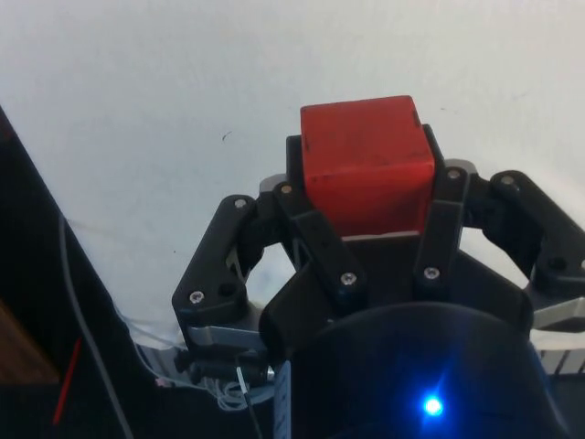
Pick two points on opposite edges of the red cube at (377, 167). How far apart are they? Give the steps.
Actual size ≈ 4.1 cm
Edges: (304, 173), (434, 163)
Size in the image = √((434 - 304)² + (173 - 163)²) = 130 px
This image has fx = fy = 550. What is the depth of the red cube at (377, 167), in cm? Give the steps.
Depth = focal length · actual size / size in the image = 550 · 4.1 / 130 = 17.3 cm
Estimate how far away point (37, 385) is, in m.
1.089
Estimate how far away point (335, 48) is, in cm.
52.2
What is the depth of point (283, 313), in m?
0.138
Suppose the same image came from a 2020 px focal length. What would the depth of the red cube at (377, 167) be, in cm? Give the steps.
Depth = focal length · actual size / size in the image = 2020 · 4.1 / 130 = 63.7 cm
